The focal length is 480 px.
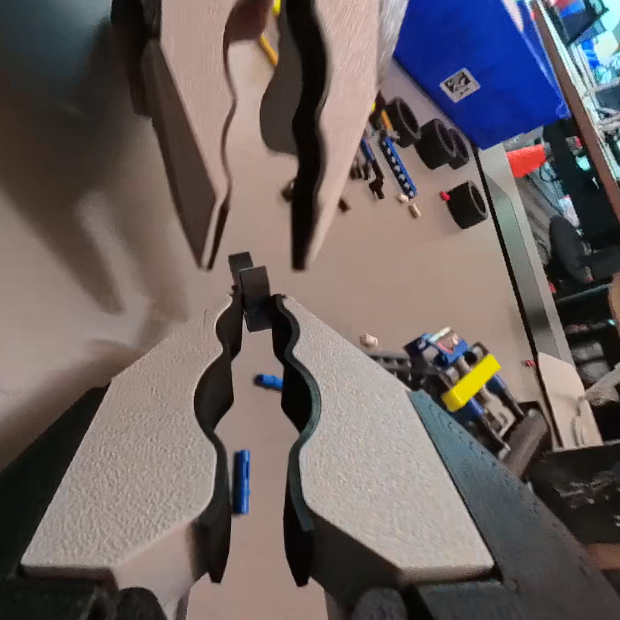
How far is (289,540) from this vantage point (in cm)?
15.9

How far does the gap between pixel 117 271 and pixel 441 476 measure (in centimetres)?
13.9

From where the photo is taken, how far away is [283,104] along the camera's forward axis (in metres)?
0.189

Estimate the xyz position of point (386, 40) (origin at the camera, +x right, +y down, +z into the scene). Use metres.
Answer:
(0.023, -0.087, 0.166)

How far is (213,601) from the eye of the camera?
0.154 metres

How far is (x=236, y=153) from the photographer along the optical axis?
0.845 feet

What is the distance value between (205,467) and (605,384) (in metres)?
0.599

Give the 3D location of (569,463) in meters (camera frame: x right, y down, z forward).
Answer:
(0.199, 0.122, 0.391)

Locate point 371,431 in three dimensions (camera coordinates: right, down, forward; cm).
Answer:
(1.0, 2.2, 8.5)

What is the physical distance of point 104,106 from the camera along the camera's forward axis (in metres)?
0.196

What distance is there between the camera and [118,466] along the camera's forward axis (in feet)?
0.240

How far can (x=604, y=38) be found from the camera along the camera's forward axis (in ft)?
17.870

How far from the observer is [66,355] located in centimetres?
14.5

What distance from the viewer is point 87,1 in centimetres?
21.0
